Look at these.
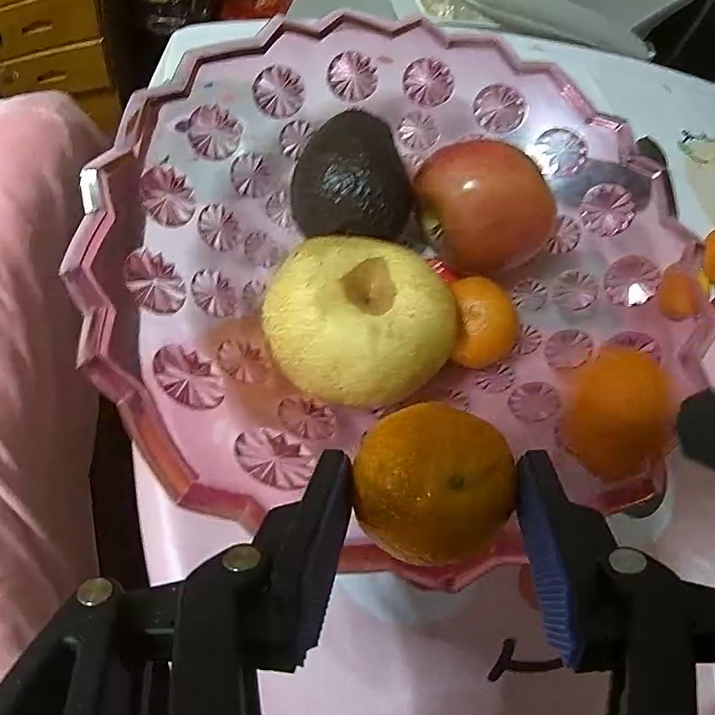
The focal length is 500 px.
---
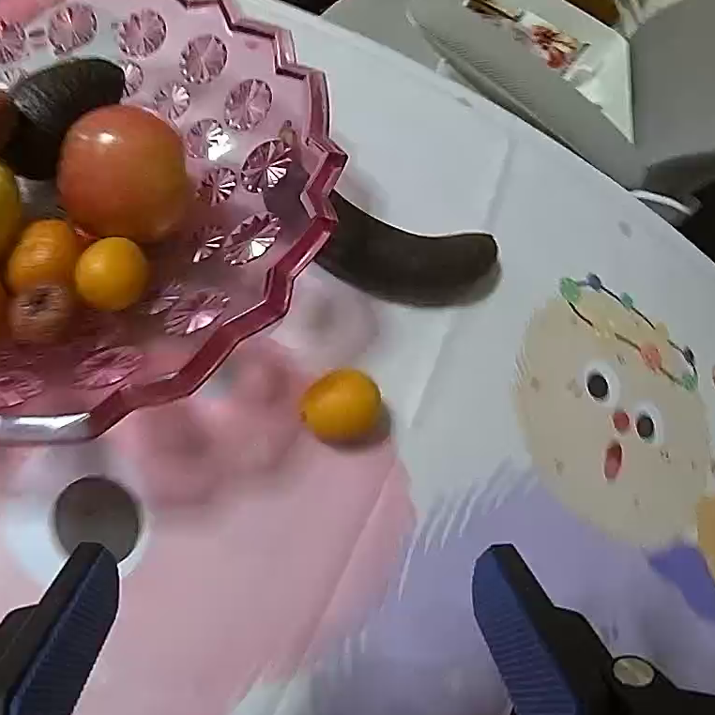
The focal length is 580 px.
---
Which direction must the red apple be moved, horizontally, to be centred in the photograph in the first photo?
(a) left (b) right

(a) left

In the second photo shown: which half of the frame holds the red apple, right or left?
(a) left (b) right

(a) left

